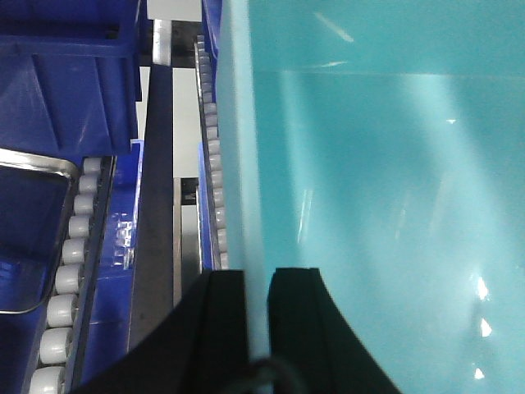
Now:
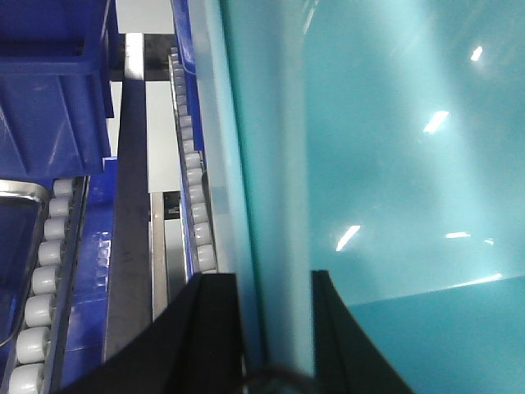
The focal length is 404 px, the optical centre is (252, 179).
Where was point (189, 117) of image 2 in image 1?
[213, 105]
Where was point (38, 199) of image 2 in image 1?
[69, 176]
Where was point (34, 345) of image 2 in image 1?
[63, 311]
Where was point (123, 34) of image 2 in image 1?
[152, 20]
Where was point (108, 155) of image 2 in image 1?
[136, 137]
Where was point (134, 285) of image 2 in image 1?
[158, 260]
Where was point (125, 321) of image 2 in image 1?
[149, 293]
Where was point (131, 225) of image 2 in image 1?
[157, 204]
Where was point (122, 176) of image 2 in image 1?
[149, 158]
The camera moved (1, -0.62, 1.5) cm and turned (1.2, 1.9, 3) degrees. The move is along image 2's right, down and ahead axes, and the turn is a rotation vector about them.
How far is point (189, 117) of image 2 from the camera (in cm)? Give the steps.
In image 1: (213, 105)
Lens distortion: small
Without the rotation = (213, 105) rotated by (-1.2, -1.9, -3) degrees = (196, 116)
Shift in x = 196 - 189 = 7 px, too small to triangulate
Estimated depth ≈ 68.8 cm
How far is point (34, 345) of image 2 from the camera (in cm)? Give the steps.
In image 1: (63, 311)
Lens distortion: small
Without the rotation = (63, 311) rotated by (-1.2, -1.9, -3) degrees = (53, 333)
Shift in x = 53 - 34 = 19 px
Pixels from centre = 53 - 252 = -199 px
Depth = (focal length × move right - pixels from centre × move ahead) / shift = (404 × 1 - (-199) × 1.5) / 19 = (404 - (-298.5)) / 19 = 702.5 / 19 = 37.0 cm
